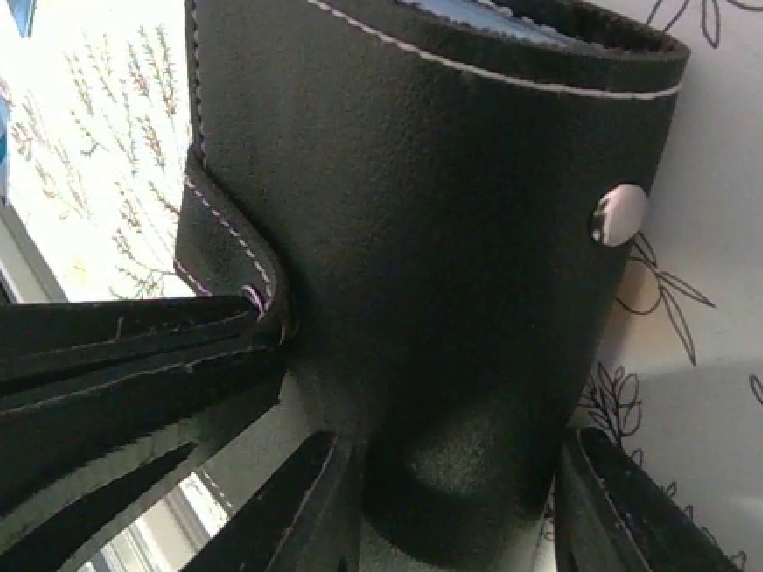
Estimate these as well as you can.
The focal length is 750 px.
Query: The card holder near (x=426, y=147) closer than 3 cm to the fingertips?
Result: no
